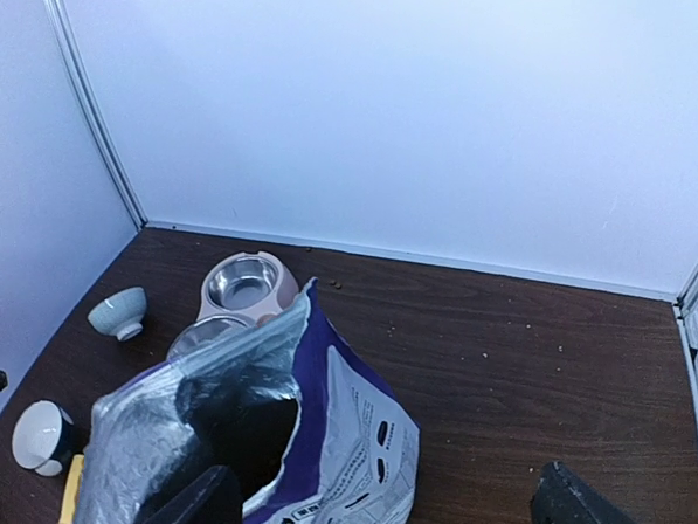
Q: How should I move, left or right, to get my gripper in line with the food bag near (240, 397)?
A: Left!
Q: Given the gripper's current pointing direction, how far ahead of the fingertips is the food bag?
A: It's 4.3 in.
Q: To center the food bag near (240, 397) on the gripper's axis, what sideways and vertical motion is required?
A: Move the gripper 3.4 in left and 2.6 in down.
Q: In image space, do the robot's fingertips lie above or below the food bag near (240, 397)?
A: The robot's fingertips appear below the food bag near (240, 397) in the image.
